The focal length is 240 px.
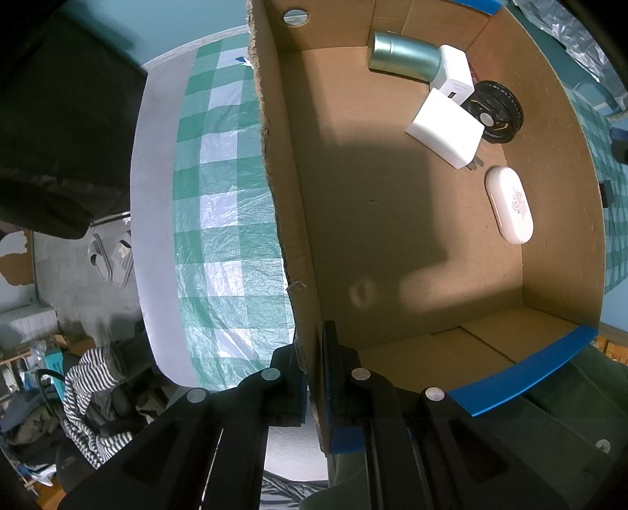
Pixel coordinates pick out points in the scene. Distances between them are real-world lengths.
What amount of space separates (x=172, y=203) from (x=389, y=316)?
21.8cm

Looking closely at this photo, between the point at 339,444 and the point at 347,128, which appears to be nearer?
the point at 339,444

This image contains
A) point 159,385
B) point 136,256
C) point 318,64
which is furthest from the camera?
point 159,385

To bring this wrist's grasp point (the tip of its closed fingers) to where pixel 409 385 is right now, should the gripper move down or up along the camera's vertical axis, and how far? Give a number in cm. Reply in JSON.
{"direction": "down", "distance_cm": 3.8}

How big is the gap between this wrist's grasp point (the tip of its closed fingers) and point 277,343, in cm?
7.8

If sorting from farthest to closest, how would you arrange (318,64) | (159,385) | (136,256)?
(159,385), (136,256), (318,64)

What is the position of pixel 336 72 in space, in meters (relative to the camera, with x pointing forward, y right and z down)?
(0.173, 0.023, -0.180)

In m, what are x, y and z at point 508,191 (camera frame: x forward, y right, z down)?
(0.153, 0.175, -0.065)

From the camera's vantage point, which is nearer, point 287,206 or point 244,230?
point 287,206

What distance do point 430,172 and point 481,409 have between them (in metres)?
0.18

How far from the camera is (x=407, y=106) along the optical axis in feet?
0.57

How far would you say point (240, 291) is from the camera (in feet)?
0.64

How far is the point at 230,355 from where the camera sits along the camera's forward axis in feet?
0.65

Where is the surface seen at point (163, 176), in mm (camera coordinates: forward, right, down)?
(190, -143, -85)

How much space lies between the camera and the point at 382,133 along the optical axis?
0.18 meters

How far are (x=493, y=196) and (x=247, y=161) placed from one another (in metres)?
0.22

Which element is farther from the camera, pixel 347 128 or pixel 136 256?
pixel 136 256

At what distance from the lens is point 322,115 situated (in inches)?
7.02

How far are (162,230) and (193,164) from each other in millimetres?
68

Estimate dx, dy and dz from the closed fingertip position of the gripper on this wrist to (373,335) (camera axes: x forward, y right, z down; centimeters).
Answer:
(6.1, 5.2, 2.4)

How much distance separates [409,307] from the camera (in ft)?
0.62

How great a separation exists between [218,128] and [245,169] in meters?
0.05

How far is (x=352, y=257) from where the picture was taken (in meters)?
0.19

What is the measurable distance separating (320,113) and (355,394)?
0.20 metres

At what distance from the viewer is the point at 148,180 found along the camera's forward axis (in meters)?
0.19

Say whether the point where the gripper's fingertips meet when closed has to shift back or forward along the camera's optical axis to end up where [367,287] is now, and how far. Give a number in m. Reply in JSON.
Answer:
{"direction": "forward", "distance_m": 0.058}

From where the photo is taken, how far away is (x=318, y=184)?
18.4 centimetres
